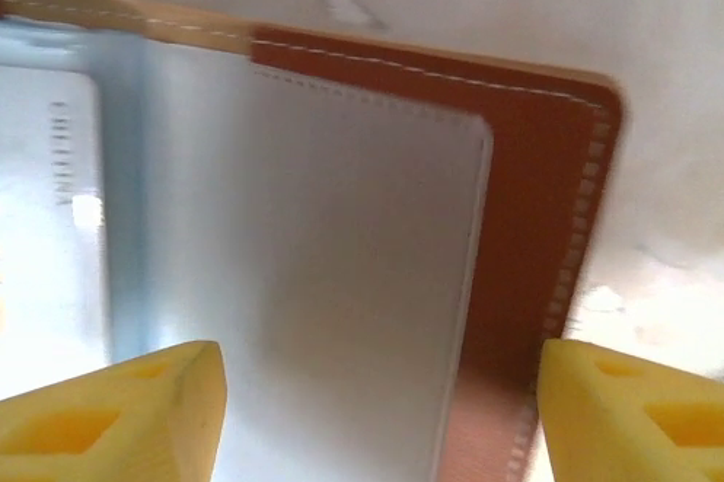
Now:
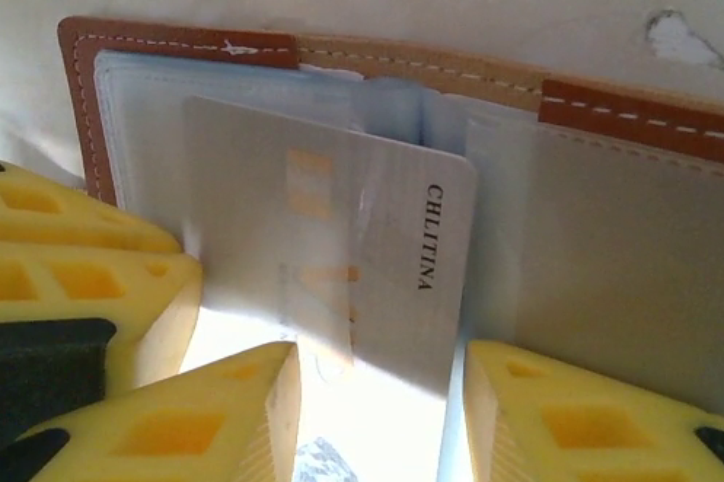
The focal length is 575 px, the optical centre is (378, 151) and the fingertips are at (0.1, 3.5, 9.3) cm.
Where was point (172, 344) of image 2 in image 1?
out of view
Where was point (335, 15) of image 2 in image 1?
out of view
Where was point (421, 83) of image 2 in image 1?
[143, 35]
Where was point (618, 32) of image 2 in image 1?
out of view
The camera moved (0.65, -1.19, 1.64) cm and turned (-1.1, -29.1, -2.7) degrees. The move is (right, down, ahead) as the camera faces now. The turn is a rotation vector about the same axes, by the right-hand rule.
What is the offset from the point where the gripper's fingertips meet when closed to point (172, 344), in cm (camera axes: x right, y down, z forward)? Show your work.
In image 1: out of view, so can't triangulate
Depth by eye ≈ 9.3 cm
Right of the camera = (x − centre x) × depth ÷ focal length = (172 − 378) × 9.3 ÷ 575 = -3.3 cm
Down from the camera = (y − centre y) × depth ÷ focal length = (344 − 151) × 9.3 ÷ 575 = 3.1 cm
From the fingertips = (right, down, depth) − fingertips = (-3.3, 3.1, 9.3) − (0.1, 3.5, 9.3) = (-3.4, -0.4, 0.0) cm
Is that point where the fingertips would close? maybe
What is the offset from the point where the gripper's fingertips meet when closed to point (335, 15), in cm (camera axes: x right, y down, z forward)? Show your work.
In image 1: out of view, so can't triangulate
Depth by eye ≈ 9.4 cm
Right of the camera = (x − centre x) × depth ÷ focal length = (335 − 378) × 9.4 ÷ 575 = -0.7 cm
Down from the camera = (y − centre y) × depth ÷ focal length = (15 − 151) × 9.4 ÷ 575 = -2.2 cm
From the fingertips = (right, down, depth) − fingertips = (-0.7, -2.2, 9.4) − (0.1, 3.5, 9.3) = (-0.8, -5.7, 0.1) cm
Is that point where the fingertips would close? no
